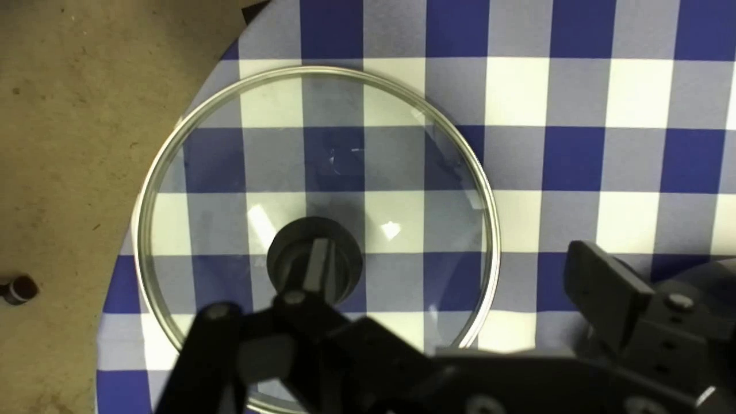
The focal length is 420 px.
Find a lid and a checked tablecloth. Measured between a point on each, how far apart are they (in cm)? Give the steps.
Lid: pixel (391, 155), depth ≈ 28.5 cm
Checked tablecloth: pixel (574, 161), depth ≈ 28.6 cm
Offset in the image plane ≈ 12.4 cm
Depth offset = 28.6 − 28.5 = 0.1 cm
Distance = √(offset in the image plane² + depth offset²) = √(12.4² + 0.1²) = 12.4 cm
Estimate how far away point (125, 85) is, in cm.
99.2
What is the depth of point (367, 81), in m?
0.274
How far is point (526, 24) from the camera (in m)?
0.272
